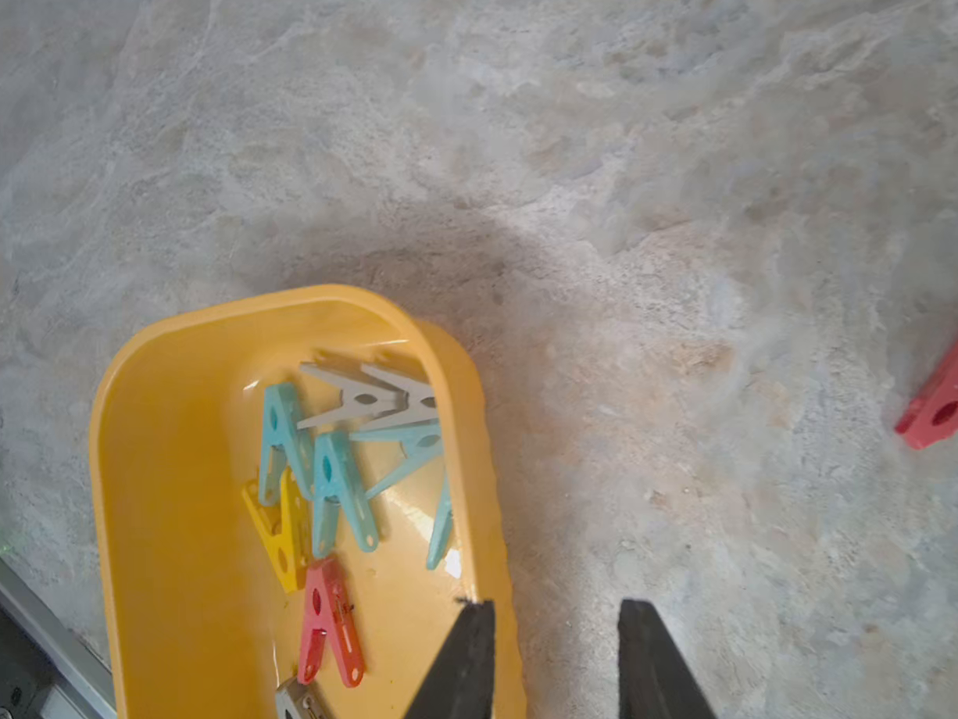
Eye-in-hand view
Prompt: Moving the red peg at <325, 597> toward the red clothespin at <950, 402>: is that a move to the left or to the right in this view?
A: left B: right
Response: B

Prompt: To be placed on the red clothespin at <950, 402>, does the red peg at <325, 597> have to go down or up in the frame?
A: down B: up
Response: B

Prompt: The red clothespin at <950, 402> is the destination. Which way should the teal clothespin at <336, 493> be pushed: left or right?
A: right B: left
Response: A

